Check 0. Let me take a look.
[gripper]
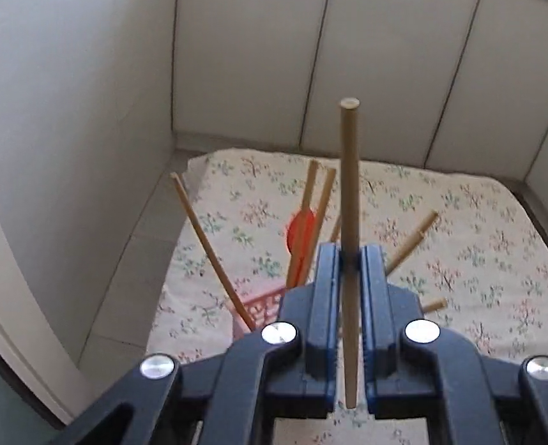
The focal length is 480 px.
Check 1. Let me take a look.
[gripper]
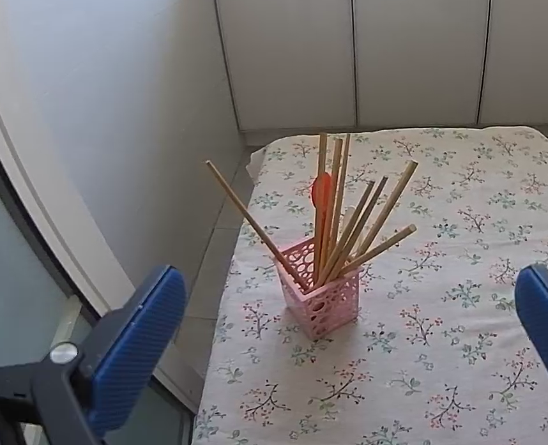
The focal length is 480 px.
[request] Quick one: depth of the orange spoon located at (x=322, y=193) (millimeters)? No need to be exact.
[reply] Around 435 mm.
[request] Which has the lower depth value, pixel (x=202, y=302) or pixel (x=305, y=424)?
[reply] Pixel (x=305, y=424), by the look of it.
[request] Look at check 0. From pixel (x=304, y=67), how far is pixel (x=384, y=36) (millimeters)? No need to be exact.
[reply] My estimate is 224 mm.
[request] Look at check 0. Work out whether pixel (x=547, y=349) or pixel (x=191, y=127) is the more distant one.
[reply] The farther one is pixel (x=191, y=127).
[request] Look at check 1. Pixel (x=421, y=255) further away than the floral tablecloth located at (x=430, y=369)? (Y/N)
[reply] Y
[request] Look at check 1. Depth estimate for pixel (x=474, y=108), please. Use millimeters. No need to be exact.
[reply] Approximately 1069 mm.
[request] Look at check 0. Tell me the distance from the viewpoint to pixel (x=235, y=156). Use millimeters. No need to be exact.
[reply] The camera is 674 mm from pixel (x=235, y=156).
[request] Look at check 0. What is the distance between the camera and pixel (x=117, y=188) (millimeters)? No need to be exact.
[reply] Somewhere near 799 mm.
